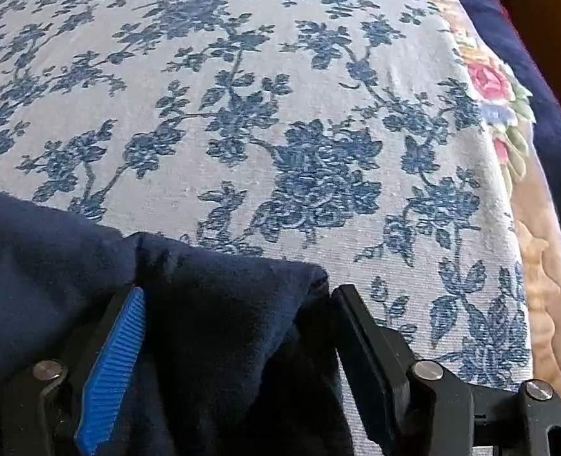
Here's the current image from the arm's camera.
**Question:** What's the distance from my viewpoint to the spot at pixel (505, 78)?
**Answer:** 22.5 in.

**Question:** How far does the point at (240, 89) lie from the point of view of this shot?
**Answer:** 7.3 in.

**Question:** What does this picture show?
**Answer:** It shows a robot gripper close to a piece of dark navy fabric lying on a floral cloth.

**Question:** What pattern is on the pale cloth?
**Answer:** It has blue flowers and leaves on branching vines.

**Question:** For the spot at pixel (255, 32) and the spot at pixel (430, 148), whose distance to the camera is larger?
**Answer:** The spot at pixel (255, 32).

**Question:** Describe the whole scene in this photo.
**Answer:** A pale cloth with a blue floral pattern fills most of the view, and a dark navy fabric lies over its lower left. Black gripper parts with metal screws show along the bottom edge, one of them with a blue strip. On the right is a strip of peach-coloured quilted fabric with a pink flower, with dark material beyond it.

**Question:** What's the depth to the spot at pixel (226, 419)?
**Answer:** 3.9 in.

